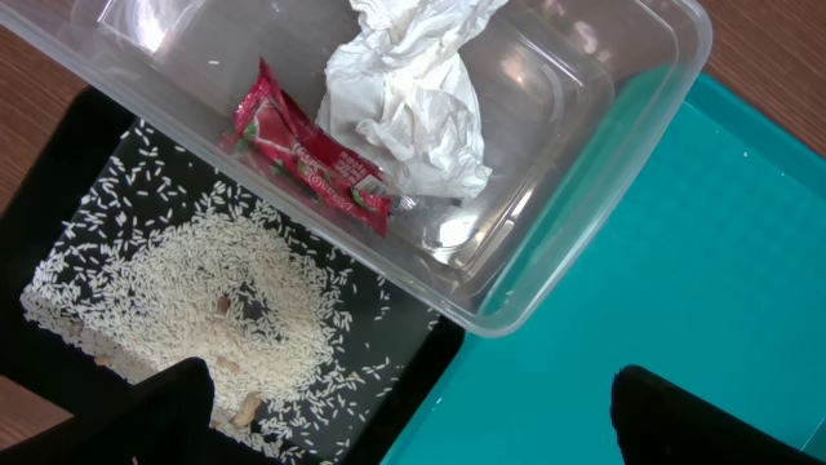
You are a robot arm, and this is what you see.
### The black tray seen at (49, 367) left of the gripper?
Yes.

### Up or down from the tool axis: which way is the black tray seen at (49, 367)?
Move down.

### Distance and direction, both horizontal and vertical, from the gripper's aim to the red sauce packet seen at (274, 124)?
Move 8.4cm to the left and 2.0cm up.

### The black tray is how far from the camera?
About 28.6cm from the camera.

